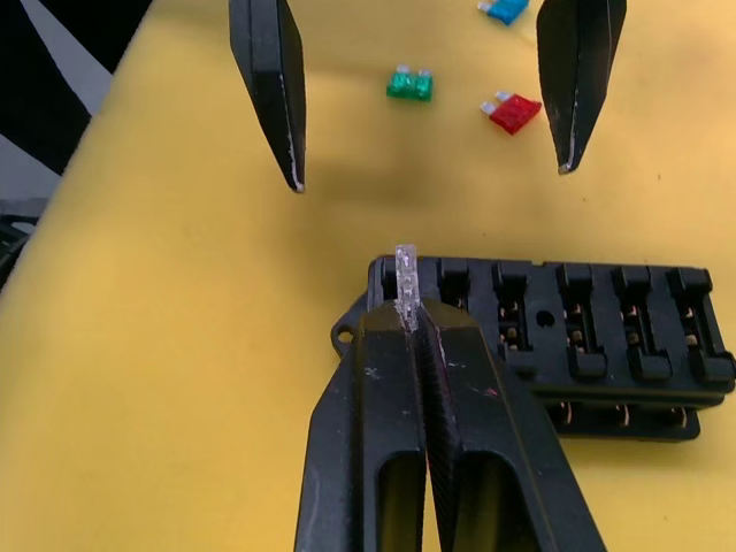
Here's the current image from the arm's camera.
Input: Of the pale grey fuse at (406, 273) and point (349, 189), which sits deeper in the scene? Use a full sentence.
Output: Of the two, the pale grey fuse at (406, 273) and point (349, 189), the farther is point (349, 189).
Input: Out of point (346, 413) and point (585, 68), which is closer in? Use a full sentence.
Output: Weighing point (346, 413) against point (585, 68) for camera distance, the nearer is point (346, 413).
Input: Need to know if point (457, 37) is further from the camera than point (577, 303). Yes or no?
Output: Yes.
Input: Report the depth value at point (688, 338). Use a full sentence.
Output: From the viewpoint of this photo, point (688, 338) is 4.4 in away.
Input: How far apart, point to point, are point (457, 37) and the pale grey fuse at (406, 273)? Use a full sentence.
Output: The segment joining point (457, 37) and the pale grey fuse at (406, 273) has a length of 5.5 in.
Input: What's the camera's distance to point (258, 376)? Tell me briefly.
Output: Point (258, 376) sits 5.1 in from the camera.
Input: How far does point (688, 338) sit from point (346, 413)? Use a full sentence.
Output: Measured in 3D, the distance from point (346, 413) to point (688, 338) is 3.8 in.
